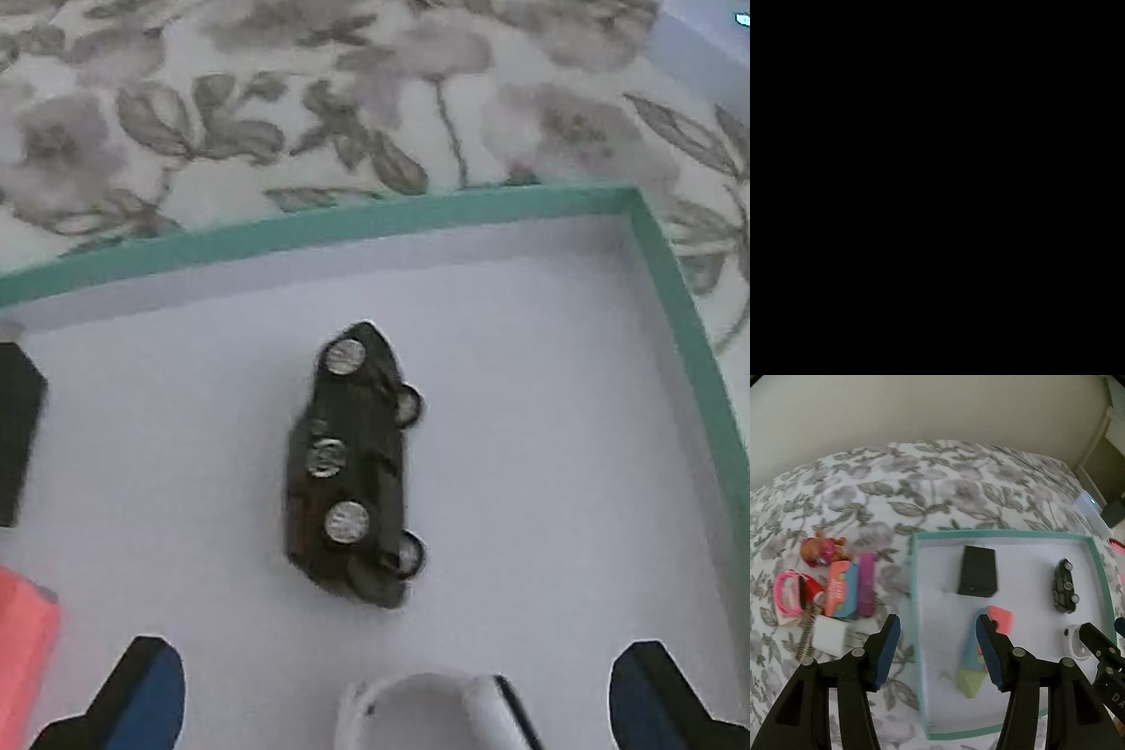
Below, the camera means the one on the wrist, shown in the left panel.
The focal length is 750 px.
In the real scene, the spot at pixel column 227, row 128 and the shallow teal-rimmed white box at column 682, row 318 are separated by 18.6 cm, point to point.
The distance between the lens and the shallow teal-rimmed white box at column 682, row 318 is 19.9 cm.
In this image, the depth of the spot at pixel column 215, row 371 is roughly 22.6 cm.
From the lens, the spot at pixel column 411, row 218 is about 22.3 cm away.
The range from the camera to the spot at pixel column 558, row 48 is 29.6 cm.
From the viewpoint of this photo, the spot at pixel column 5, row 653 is 16.8 cm away.
